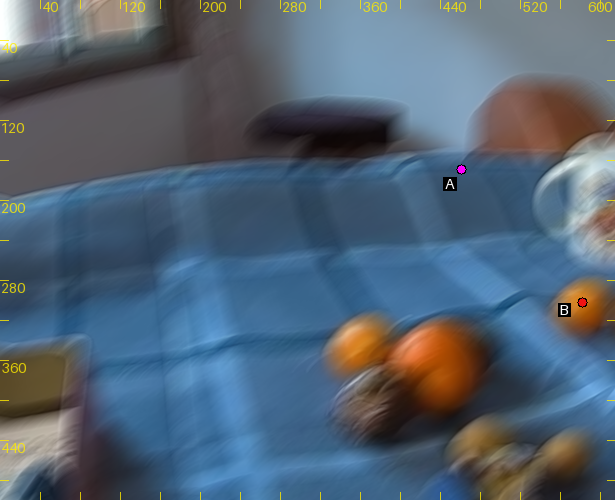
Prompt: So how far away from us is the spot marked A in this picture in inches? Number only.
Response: 20.1

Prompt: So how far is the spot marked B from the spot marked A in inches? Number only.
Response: 8.5

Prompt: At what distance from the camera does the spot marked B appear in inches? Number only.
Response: 13.0

